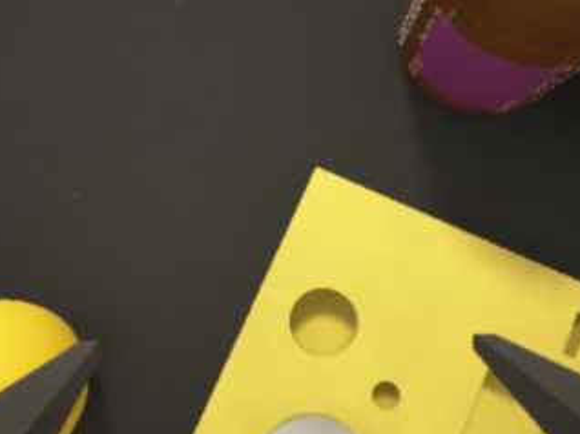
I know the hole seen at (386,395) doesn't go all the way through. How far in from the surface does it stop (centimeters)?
1.0
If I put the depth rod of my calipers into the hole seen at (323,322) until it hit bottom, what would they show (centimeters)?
1.6
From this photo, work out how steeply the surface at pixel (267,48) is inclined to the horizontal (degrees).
0
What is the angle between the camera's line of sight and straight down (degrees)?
6
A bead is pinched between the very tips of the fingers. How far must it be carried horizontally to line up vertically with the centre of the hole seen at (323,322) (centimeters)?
1.5
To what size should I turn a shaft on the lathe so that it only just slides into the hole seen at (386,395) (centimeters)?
1.1
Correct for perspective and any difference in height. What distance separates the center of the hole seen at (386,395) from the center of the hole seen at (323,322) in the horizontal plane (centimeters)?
3.7
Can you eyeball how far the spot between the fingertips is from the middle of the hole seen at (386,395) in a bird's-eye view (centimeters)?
4.9
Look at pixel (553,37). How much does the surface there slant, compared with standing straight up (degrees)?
0
